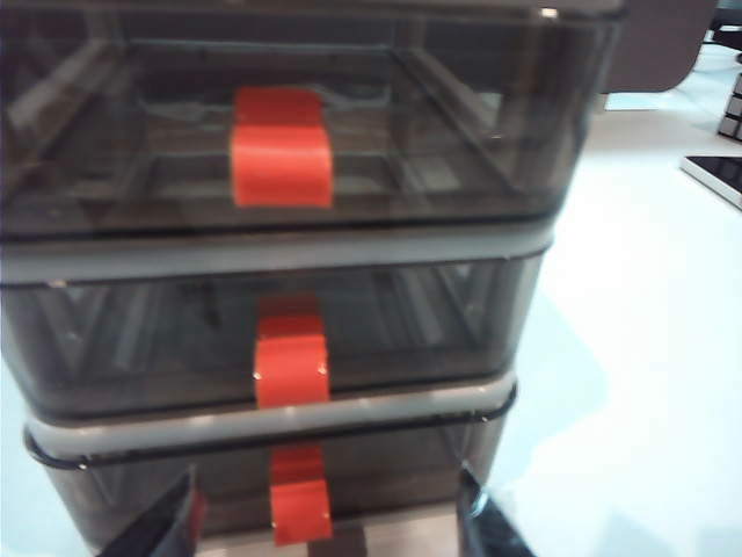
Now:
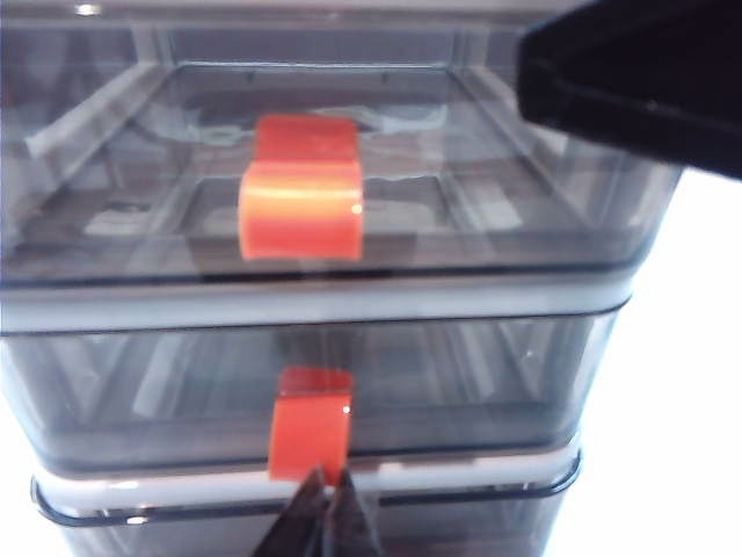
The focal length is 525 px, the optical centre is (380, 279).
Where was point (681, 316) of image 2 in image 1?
[608, 282]
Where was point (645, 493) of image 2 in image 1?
[566, 426]
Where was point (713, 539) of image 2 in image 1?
[622, 462]
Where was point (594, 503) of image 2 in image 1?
[522, 434]
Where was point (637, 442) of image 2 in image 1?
[562, 386]
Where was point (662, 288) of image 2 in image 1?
[594, 259]
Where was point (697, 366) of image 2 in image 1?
[619, 324]
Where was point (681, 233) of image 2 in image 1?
[615, 211]
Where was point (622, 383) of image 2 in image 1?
[552, 338]
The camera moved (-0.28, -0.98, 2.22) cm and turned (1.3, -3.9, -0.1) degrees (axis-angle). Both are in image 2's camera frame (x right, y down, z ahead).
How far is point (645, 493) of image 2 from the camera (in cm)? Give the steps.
Same point in image 1: (566, 426)
Lens distortion: small
With the camera's turn undone = (566, 426) rotated by (-1.3, 3.9, 0.1) degrees = (608, 444)
Parallax in y = 444 - 493 = -49 px
Pixels from centre = 444 - 279 = 165 px
Depth = (focal length * move down - pixels from centre * move ahead) / parallax = (525 * (-0.98) - 165 * 2.22) / (-49) = (-514.5 - 366.3) / (-49) = -880.8 / (-49) = 18.0 cm
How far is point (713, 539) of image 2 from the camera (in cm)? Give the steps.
Same point in image 1: (622, 462)
Lens distortion: small
With the camera's turn undone = (622, 462) rotated by (-1.3, 3.9, 0.1) degrees = (669, 483)
Parallax in y = 483 - 539 = -56 px
Pixels from centre = 483 - 279 = 204 px
Depth = (focal length * move down - pixels from centre * move ahead) / parallax = (525 * (-0.98) - 204 * 2.22) / (-56) = (-514.5 - 452.88) / (-56) = -967.38 / (-56) = 17.3 cm
